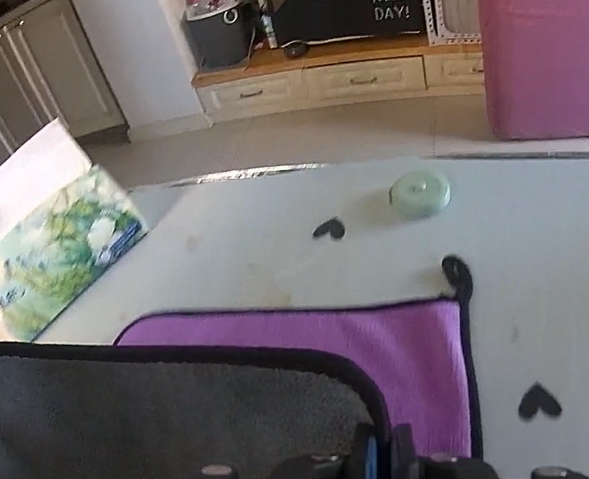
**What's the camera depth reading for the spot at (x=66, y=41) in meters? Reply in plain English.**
Roughly 2.05 m from the viewpoint.

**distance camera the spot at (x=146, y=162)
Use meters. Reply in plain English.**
About 2.19 m.

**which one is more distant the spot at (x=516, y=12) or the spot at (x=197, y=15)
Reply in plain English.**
Looks like the spot at (x=197, y=15).

